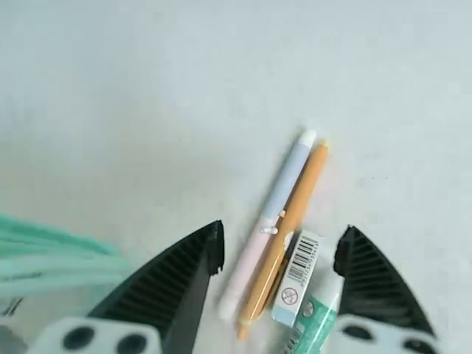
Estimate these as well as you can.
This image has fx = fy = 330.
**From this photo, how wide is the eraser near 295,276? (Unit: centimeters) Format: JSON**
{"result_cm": 1.6}

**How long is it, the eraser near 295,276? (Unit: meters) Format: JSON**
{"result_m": 0.060}

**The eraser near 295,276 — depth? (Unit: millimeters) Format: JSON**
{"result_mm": 217}

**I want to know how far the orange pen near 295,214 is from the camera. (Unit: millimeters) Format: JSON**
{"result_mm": 230}

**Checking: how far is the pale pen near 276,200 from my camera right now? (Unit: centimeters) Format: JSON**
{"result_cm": 23.8}

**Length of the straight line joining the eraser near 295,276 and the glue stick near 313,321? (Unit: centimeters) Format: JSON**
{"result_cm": 2.8}

